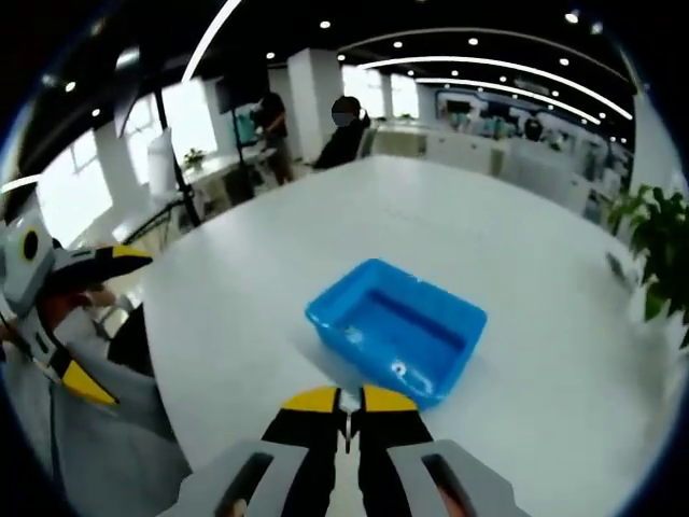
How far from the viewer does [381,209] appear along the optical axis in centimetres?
54.4

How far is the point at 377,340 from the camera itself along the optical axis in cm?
26.7

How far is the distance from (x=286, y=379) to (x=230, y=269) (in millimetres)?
271

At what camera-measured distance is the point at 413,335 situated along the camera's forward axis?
266 millimetres

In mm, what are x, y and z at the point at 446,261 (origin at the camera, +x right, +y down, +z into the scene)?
(172, -25, 371)

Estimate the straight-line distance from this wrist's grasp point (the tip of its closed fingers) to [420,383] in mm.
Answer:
131

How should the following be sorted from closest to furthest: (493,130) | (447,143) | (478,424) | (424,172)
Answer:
(478,424)
(424,172)
(447,143)
(493,130)

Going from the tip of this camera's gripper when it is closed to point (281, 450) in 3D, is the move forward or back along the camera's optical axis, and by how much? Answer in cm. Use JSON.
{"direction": "back", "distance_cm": 7.6}

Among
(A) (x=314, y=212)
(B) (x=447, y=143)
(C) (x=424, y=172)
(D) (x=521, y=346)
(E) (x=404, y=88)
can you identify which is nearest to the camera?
(D) (x=521, y=346)

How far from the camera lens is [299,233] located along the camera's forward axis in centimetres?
48.8

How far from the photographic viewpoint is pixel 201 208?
5.424ft

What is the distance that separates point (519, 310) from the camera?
0.884ft

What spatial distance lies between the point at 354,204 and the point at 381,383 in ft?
1.546

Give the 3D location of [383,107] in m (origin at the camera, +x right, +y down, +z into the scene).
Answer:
(0.901, -4.167, 4.486)

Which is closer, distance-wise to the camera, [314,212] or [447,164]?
[314,212]

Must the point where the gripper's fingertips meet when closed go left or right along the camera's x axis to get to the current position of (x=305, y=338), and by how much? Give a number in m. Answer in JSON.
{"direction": "left", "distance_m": 0.058}

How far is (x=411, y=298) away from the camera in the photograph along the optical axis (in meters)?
0.282

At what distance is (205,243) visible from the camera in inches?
20.25

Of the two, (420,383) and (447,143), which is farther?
(447,143)

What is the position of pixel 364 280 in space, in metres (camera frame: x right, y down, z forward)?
(0.023, 0.007, 0.306)

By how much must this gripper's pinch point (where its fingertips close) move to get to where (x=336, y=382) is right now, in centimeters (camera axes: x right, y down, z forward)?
(-1.6, 5.6, 10.6)

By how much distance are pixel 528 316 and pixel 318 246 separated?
39.2cm

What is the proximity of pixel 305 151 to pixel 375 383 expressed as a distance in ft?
13.978

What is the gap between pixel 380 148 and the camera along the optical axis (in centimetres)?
316.7

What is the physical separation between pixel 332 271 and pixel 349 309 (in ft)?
0.310

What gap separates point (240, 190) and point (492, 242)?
2486mm

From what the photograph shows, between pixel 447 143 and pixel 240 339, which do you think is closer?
pixel 240 339
